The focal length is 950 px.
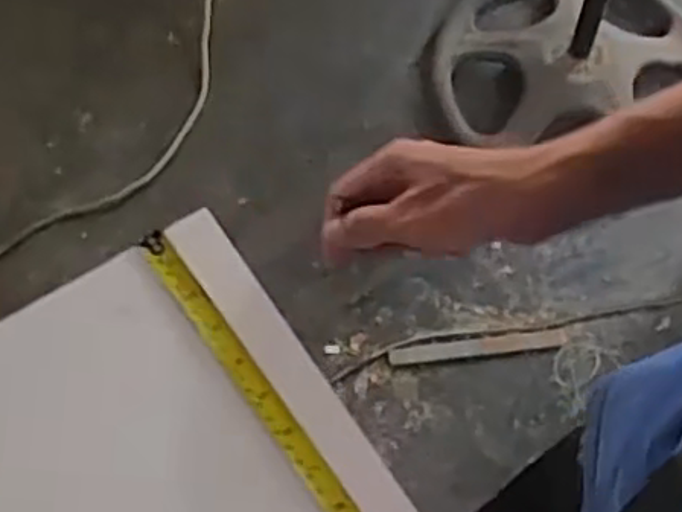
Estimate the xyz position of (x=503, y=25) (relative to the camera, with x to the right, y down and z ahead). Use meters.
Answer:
(0.282, -0.399, 1.670)

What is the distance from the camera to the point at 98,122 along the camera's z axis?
164.7 centimetres

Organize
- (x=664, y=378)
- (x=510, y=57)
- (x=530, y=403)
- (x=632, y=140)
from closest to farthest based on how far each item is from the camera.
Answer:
(x=632, y=140), (x=664, y=378), (x=530, y=403), (x=510, y=57)

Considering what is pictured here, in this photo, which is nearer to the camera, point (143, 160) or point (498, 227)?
point (498, 227)

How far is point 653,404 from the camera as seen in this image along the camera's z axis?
1.777 feet

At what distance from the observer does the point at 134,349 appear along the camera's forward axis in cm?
55.2

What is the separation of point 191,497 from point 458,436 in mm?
881

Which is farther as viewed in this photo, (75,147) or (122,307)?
(75,147)

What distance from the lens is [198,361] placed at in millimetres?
559

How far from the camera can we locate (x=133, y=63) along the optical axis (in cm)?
173.7

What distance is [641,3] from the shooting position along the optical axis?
5.372 ft

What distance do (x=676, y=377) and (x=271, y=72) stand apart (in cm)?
125.6

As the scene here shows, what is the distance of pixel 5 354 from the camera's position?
0.533 metres

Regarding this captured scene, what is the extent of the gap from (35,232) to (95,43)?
1.317 ft

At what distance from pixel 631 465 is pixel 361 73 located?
124.9 centimetres

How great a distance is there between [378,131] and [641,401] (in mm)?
1155

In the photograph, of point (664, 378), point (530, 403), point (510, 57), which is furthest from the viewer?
point (510, 57)

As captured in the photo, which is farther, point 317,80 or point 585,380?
point 317,80

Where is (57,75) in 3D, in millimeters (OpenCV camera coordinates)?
(-496, -314, 1685)

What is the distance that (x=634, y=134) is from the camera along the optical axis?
1.542 feet

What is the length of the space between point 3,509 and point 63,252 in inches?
40.25

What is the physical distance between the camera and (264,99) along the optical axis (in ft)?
5.475

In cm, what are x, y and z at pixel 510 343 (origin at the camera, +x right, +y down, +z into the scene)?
(25.9, 13.4, 143.1)
